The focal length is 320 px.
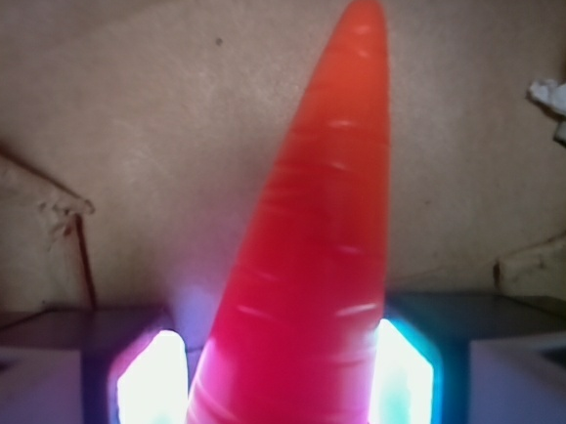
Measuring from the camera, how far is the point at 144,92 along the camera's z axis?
75mm

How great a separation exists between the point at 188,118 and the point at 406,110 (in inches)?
2.05

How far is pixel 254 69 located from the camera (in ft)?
0.252

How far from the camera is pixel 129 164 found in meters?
0.076

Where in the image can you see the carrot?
(323, 249)

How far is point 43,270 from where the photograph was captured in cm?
7.6

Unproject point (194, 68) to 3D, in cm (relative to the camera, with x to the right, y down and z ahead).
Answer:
(-2.1, -3.5, 7.6)

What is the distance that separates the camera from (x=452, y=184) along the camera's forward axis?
80mm

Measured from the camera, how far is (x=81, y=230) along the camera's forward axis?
76 mm

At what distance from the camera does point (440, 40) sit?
76 millimetres

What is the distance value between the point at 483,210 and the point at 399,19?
5.1 centimetres

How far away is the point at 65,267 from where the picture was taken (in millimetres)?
76

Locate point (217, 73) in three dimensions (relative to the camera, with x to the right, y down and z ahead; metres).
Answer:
(-0.016, -0.033, 0.076)

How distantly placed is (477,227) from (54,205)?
0.348ft

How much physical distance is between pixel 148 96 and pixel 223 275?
48 mm
